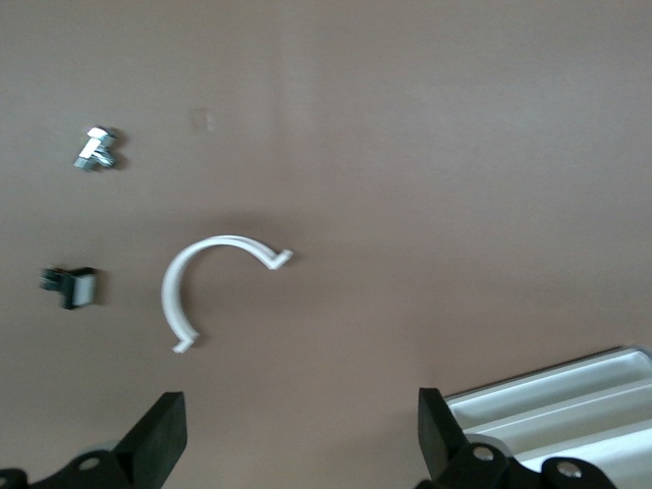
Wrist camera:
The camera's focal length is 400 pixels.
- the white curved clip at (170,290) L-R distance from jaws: 19 centimeters to the left
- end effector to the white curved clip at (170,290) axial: 34 centimeters
